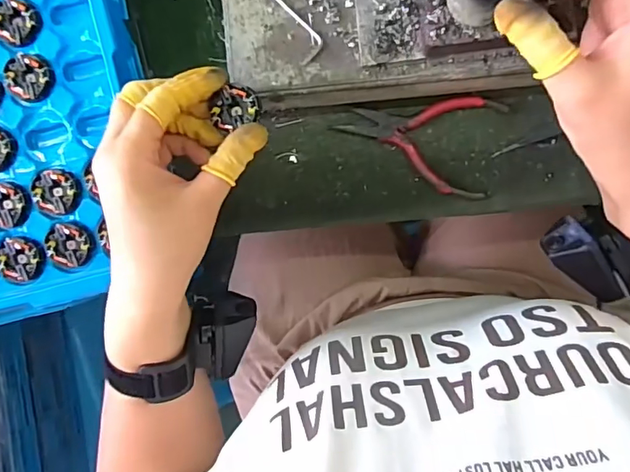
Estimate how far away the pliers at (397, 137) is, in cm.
35.8
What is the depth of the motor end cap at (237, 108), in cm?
29.1
